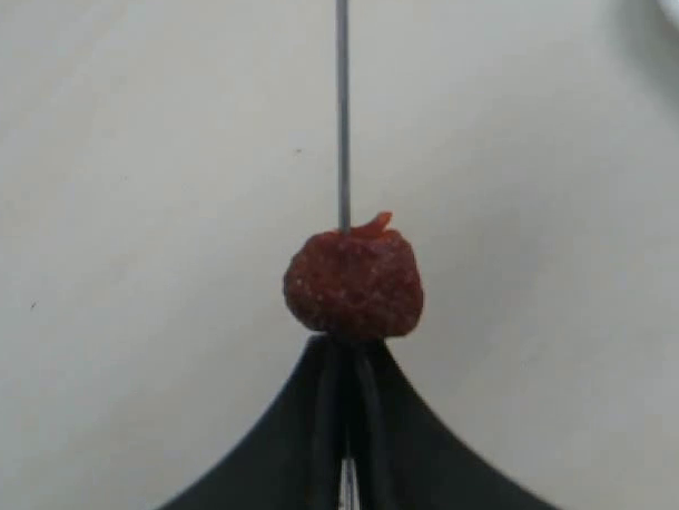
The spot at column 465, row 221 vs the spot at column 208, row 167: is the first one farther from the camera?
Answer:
No.
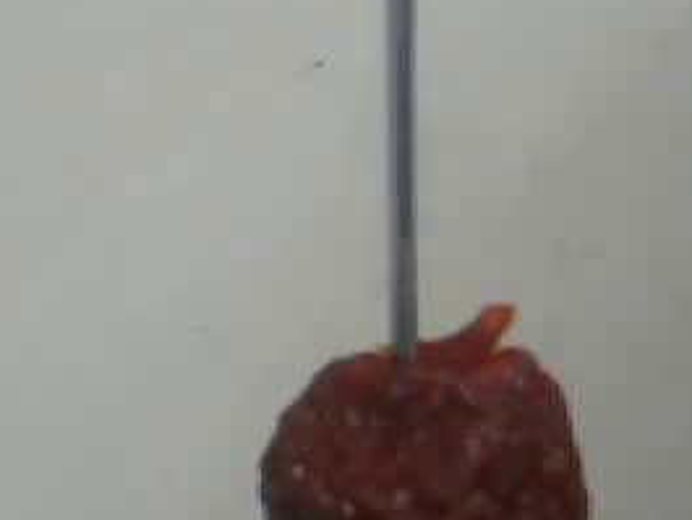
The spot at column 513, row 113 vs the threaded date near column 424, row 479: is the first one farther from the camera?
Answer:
Yes.
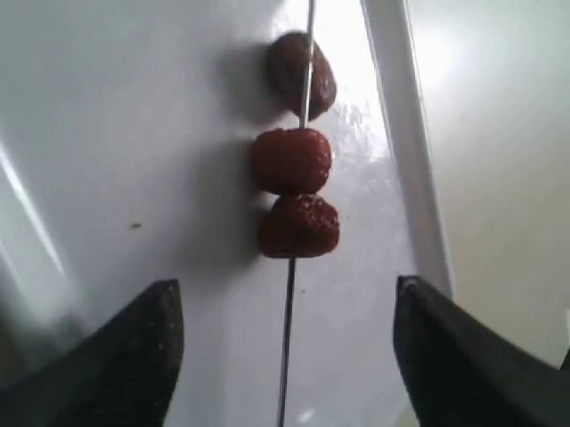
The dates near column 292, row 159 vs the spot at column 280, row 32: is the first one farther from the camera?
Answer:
No.
